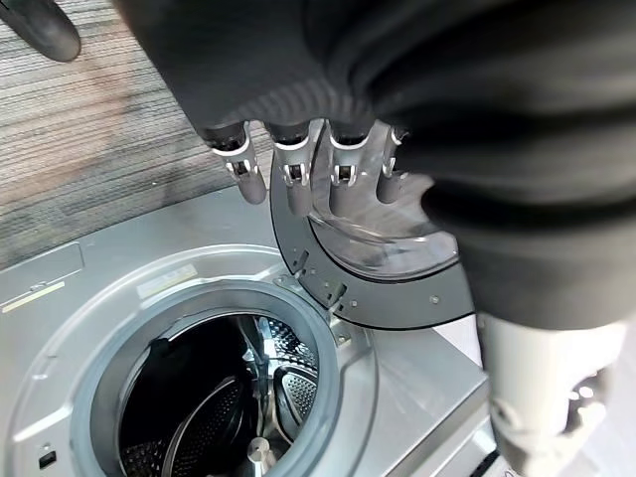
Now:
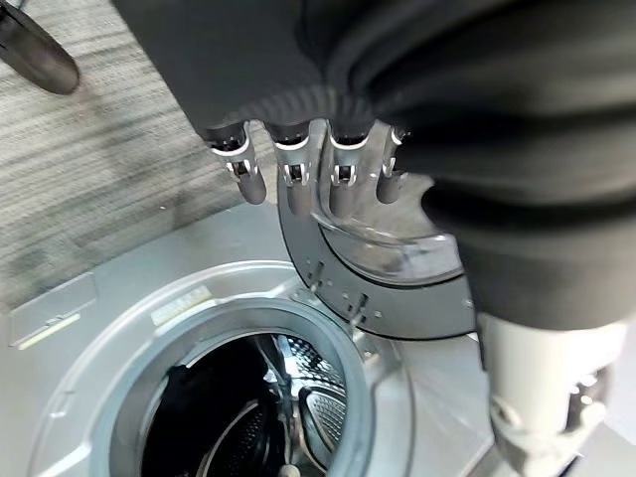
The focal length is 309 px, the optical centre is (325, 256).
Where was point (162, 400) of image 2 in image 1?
[142, 370]
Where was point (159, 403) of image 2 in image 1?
[139, 373]
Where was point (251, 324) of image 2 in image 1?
[234, 304]
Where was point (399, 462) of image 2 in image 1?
[361, 436]
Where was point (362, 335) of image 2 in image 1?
[338, 322]
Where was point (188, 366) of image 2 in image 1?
[170, 339]
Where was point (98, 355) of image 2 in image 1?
[83, 322]
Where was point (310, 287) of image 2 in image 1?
[294, 274]
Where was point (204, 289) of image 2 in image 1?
[191, 268]
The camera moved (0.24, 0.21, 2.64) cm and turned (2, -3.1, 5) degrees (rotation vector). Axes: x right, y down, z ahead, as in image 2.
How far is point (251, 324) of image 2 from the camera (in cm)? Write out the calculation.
Same point in image 1: (234, 304)
Lens distortion: small
Without the rotation = (234, 304) rotated by (-2, 3.1, -5) degrees = (256, 321)
Disparity in x = 256 − 251 = 5 px, too small to triangulate
Estimated depth ≈ 48.2 cm
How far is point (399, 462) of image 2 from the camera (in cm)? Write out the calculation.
Same point in image 1: (361, 436)
Lens distortion: small
Without the rotation = (361, 436) rotated by (-2, 3.1, -5) degrees = (396, 448)
Disparity in y = 448 − 462 = -14 px
Pixels from centre = 448 − 256 = 192 px
Depth = (focal length × move down − pixels from centre × move ahead) / disparity = (309 × 0.21 − 192 × 2.64) / (-14) = (64.89 − 506.88) / (-14) = -441.99 / (-14) = 31.6 cm
